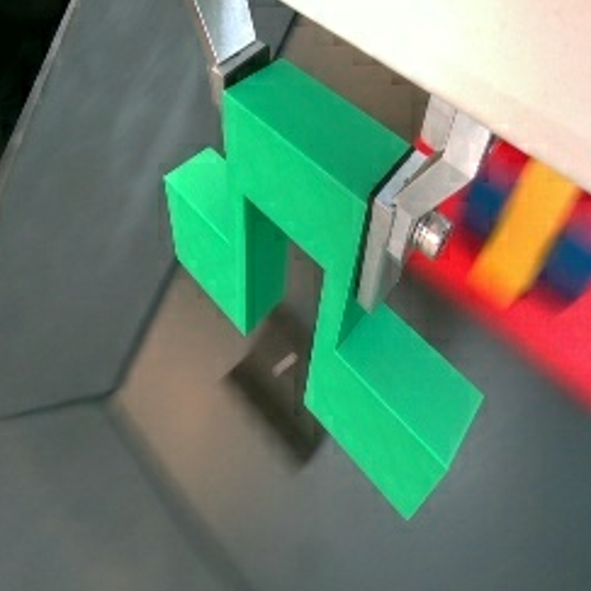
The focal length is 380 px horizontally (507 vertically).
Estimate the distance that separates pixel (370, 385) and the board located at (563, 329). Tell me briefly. Around 264 mm.
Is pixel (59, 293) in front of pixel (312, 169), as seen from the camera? no
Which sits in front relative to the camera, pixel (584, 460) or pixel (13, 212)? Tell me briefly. Pixel (584, 460) sits closer.
